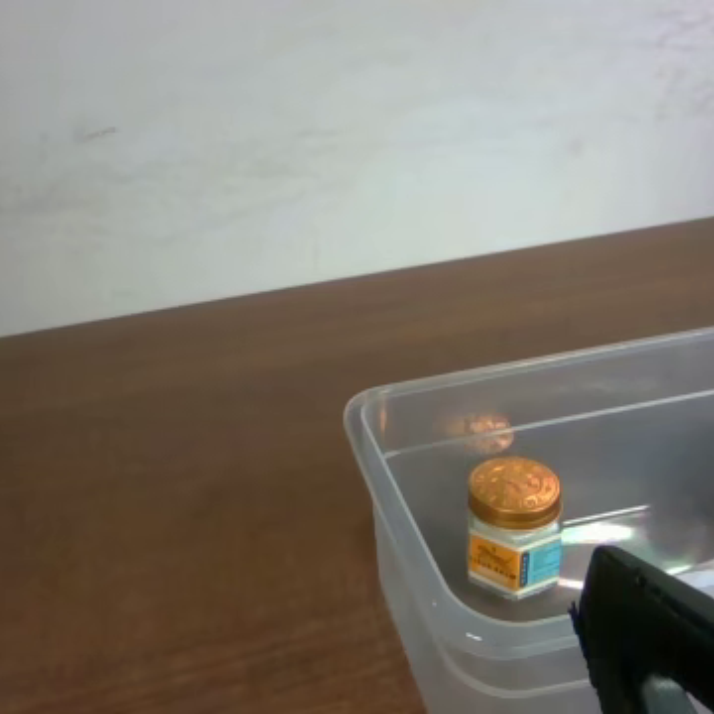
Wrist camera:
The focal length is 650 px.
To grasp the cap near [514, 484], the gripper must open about 3.7 centimetres.
